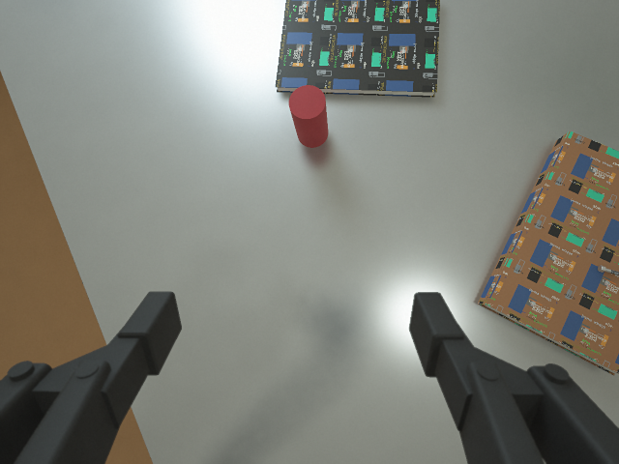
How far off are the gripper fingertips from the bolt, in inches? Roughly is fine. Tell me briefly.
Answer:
The separation between the fingertips and the bolt measures 16 inches.
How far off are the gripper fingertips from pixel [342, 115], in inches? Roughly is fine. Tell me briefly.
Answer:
The separation between the fingertips and pixel [342, 115] measures 15 inches.
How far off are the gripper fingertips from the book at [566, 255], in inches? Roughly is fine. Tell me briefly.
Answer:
The separation between the fingertips and the book at [566, 255] measures 15 inches.
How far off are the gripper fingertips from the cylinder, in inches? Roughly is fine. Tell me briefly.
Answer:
The separation between the fingertips and the cylinder measures 12 inches.
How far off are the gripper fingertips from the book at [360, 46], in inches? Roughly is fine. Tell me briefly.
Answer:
The separation between the fingertips and the book at [360, 46] measures 17 inches.
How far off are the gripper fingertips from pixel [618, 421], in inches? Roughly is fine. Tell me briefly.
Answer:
The separation between the fingertips and pixel [618, 421] measures 18 inches.
